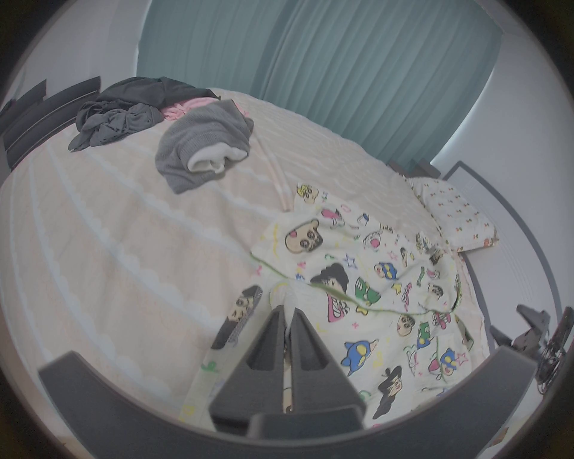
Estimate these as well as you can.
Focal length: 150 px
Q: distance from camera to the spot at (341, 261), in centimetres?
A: 20.6 centimetres
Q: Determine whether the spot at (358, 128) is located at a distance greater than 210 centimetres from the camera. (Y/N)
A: N
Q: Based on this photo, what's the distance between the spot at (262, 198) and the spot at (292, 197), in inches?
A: 2.1 inches
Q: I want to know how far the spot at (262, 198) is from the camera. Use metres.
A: 0.237 metres
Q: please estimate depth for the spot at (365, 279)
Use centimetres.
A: 20.7 centimetres
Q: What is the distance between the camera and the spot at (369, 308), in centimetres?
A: 16.3 centimetres
